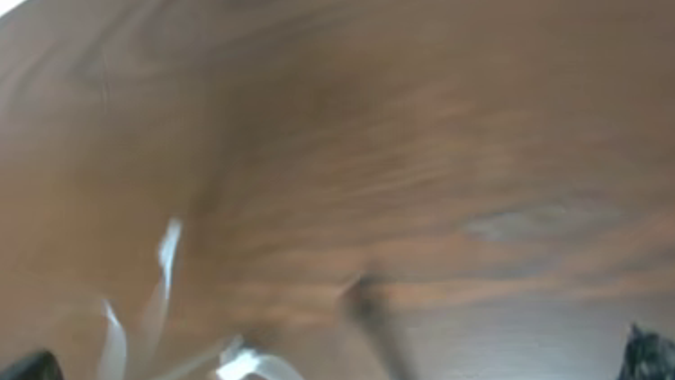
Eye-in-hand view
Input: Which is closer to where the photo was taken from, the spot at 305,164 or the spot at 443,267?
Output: The spot at 443,267 sits closer.
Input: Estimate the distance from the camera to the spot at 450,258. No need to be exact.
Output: Maybe 36 centimetres.
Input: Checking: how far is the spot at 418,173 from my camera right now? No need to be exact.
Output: The spot at 418,173 sits about 37 centimetres away.
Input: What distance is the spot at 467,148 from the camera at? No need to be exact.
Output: Approximately 35 centimetres.
